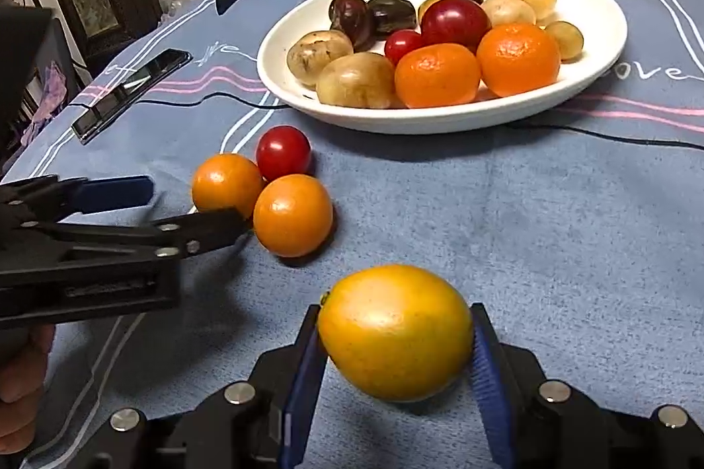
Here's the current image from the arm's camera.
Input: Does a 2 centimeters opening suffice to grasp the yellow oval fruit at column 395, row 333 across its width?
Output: no
